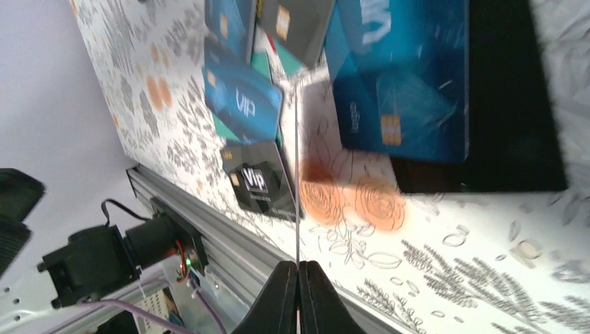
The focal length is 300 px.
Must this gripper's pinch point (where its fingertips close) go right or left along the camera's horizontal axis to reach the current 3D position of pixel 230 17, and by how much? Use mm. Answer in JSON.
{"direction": "left", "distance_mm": 39}

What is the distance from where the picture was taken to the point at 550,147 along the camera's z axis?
79mm

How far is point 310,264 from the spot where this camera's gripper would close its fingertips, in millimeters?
10

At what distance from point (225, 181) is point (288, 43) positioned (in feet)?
0.50

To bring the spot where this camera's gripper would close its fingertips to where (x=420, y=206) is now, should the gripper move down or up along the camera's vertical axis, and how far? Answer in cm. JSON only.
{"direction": "up", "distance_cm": 1.9}

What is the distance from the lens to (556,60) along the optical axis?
73 millimetres

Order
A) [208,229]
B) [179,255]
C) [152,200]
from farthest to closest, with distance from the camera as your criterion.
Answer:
[152,200]
[179,255]
[208,229]

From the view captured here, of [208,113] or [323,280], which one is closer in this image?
[323,280]

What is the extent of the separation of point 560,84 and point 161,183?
493 millimetres

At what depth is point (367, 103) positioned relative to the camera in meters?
0.12

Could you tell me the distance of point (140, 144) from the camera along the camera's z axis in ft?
1.59

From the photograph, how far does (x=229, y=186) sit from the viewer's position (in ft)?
0.85

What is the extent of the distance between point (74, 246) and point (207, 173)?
218mm

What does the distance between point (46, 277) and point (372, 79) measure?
42.6cm

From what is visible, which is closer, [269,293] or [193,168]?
[269,293]

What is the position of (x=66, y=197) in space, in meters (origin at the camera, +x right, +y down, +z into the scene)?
(-0.479, 0.059, 0.615)

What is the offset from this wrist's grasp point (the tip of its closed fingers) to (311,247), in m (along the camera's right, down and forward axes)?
(0.008, 0.015, 0.094)

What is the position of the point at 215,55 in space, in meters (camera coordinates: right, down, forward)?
(-0.053, -0.075, 0.197)

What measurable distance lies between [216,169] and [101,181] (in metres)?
0.52

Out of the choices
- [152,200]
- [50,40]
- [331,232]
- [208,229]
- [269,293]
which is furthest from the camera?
[50,40]

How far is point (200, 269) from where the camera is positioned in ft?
1.31

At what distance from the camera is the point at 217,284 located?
14.45 inches

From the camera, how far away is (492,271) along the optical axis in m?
0.10

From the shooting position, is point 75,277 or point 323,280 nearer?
point 323,280

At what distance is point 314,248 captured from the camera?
0.616 feet

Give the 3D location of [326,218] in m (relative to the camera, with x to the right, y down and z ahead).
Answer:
(0.017, 0.027, 0.167)
